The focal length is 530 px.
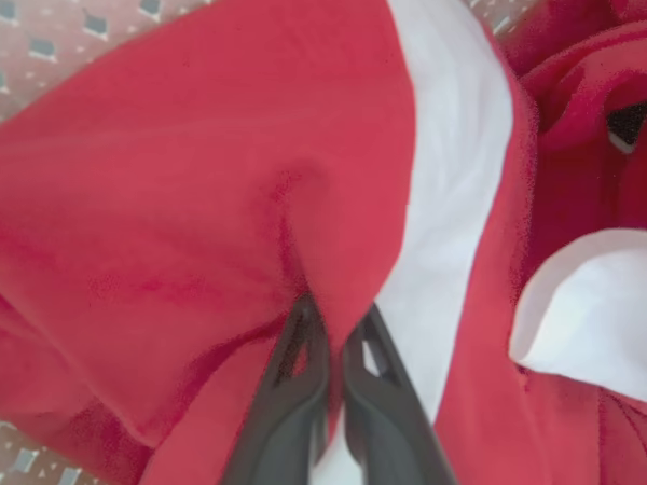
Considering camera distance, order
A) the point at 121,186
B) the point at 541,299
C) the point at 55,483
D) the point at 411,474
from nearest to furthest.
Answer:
1. the point at 411,474
2. the point at 121,186
3. the point at 541,299
4. the point at 55,483

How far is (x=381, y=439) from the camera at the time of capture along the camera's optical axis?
0.07m

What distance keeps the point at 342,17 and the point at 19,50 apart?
6.7 centimetres

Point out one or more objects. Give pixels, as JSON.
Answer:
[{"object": "white panel", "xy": [449, 141]}]

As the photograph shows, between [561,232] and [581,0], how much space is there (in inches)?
2.66

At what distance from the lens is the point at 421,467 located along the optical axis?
2.54 inches

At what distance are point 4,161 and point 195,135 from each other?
1.42 inches

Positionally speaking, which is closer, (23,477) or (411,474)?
(411,474)

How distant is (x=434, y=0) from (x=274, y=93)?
0.151 ft

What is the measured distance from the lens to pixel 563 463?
0.14 m

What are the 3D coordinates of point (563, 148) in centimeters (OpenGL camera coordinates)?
(7.0, 2.7, -15.0)

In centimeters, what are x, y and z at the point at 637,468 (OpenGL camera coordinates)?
(9.9, -7.1, -15.4)

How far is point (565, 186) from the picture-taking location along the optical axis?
0.15 metres

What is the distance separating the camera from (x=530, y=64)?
167mm

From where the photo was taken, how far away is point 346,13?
11.5cm

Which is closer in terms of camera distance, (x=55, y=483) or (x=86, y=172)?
(x=86, y=172)

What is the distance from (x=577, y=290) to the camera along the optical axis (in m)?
0.12

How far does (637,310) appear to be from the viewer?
4.33 inches
